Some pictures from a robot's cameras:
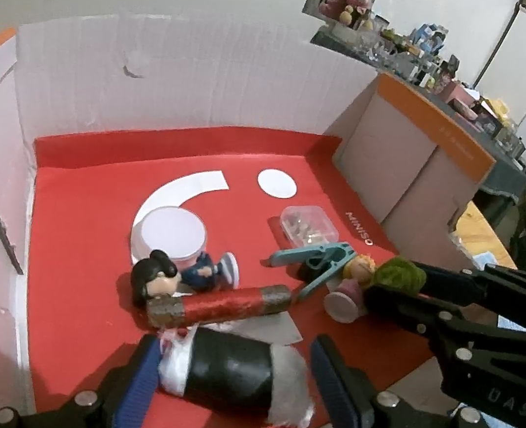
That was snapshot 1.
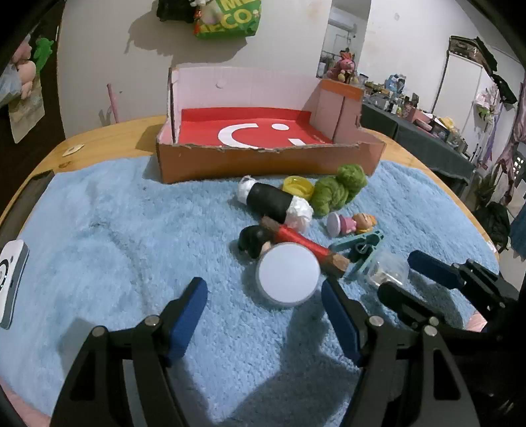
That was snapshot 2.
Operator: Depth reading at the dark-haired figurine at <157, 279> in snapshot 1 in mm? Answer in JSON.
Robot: {"value_mm": 128}
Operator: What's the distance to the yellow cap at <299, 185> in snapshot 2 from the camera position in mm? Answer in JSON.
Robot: {"value_mm": 192}
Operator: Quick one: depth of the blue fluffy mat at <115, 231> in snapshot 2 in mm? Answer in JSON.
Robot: {"value_mm": 135}
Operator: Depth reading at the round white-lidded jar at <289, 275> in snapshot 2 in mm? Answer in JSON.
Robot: {"value_mm": 108}
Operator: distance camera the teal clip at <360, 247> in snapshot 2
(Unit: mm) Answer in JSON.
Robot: {"value_mm": 149}
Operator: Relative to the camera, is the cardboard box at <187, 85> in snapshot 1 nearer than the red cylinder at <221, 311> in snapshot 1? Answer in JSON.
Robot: {"value": false}
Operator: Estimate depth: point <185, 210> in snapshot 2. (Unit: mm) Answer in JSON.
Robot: {"value_mm": 163}
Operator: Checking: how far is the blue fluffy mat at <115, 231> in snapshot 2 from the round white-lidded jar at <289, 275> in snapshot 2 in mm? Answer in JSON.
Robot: {"value_mm": 140}
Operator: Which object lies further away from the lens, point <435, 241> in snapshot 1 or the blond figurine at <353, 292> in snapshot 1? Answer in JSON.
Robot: {"value": "point <435, 241> in snapshot 1"}
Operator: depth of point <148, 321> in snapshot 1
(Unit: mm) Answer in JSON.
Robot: {"value_mm": 120}
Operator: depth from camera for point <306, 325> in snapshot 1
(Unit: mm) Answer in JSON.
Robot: {"value_mm": 157}
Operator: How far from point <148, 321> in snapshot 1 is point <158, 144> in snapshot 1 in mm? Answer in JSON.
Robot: {"value_mm": 132}
